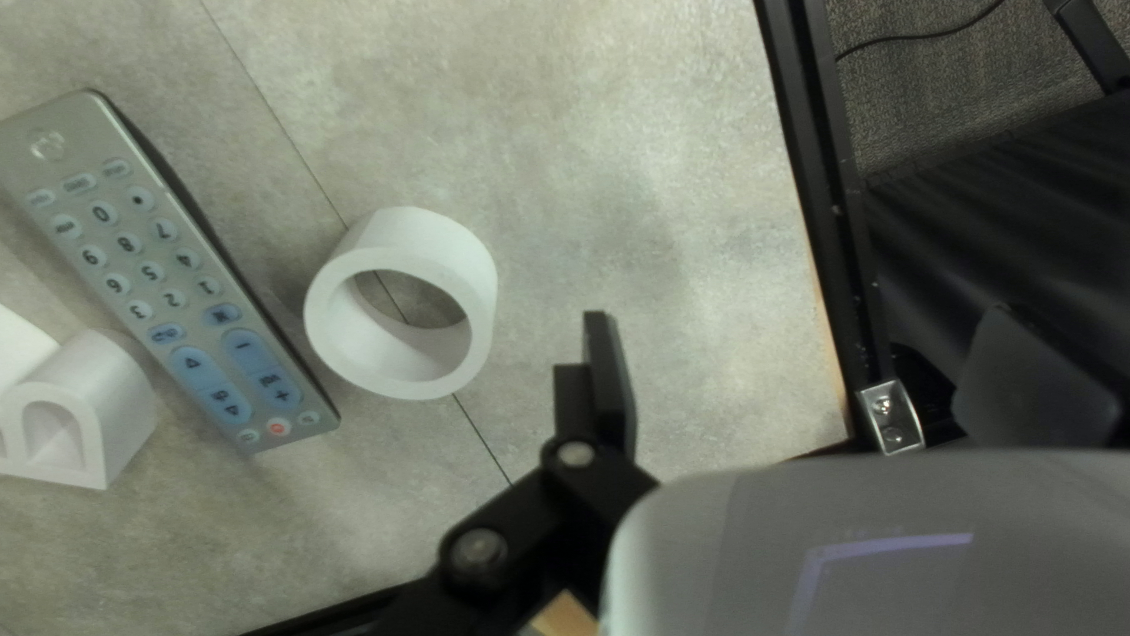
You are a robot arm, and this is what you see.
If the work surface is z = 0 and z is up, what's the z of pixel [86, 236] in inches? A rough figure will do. 1 inch
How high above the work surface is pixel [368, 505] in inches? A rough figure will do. 0 inches
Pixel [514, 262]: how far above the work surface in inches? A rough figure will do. 0 inches
